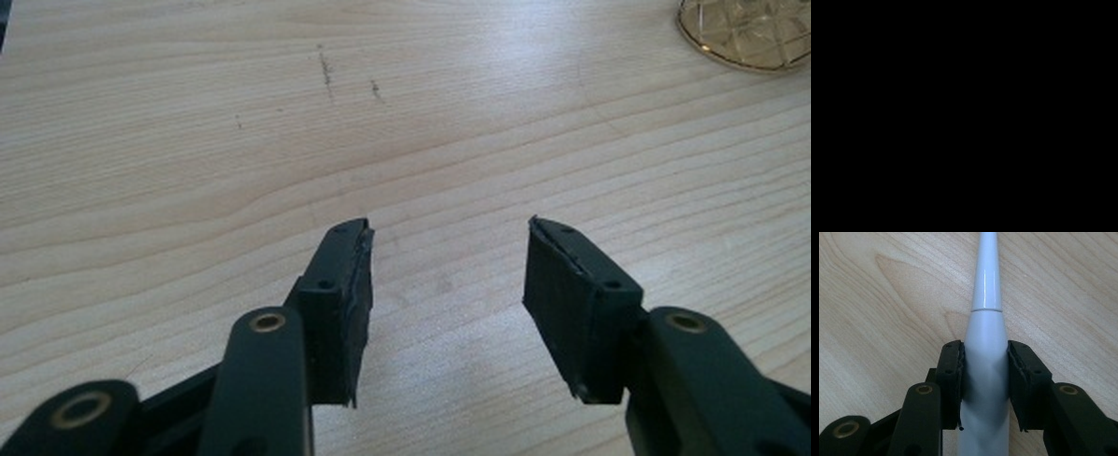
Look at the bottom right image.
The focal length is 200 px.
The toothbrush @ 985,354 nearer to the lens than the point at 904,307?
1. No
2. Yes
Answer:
2. Yes
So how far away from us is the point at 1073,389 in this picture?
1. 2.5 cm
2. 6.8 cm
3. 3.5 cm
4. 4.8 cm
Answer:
2. 6.8 cm
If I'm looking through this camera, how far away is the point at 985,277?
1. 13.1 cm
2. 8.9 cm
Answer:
2. 8.9 cm
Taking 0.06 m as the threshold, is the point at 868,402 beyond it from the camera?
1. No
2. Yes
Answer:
2. Yes
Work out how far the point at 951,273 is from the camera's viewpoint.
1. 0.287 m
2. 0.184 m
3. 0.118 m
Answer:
3. 0.118 m
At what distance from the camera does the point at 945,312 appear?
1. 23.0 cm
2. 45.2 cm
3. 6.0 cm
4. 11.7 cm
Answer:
4. 11.7 cm
